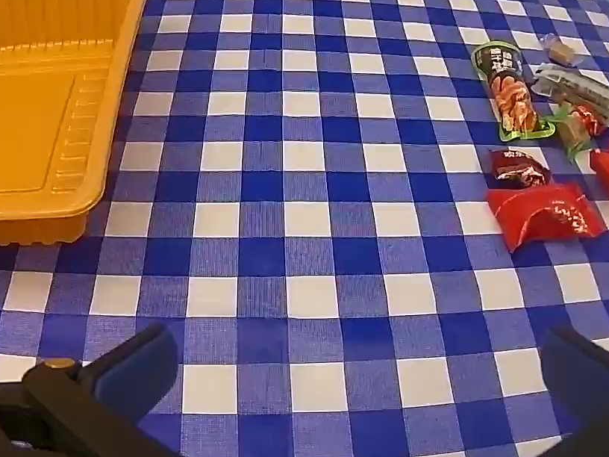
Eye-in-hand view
Query: which way should the red packet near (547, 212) move sideways to be horizontally centered in the image? one word please.
Options: left | right
Result: left
Query: Does the red packet have a width below 20mm?
Options: Yes | No
Result: No
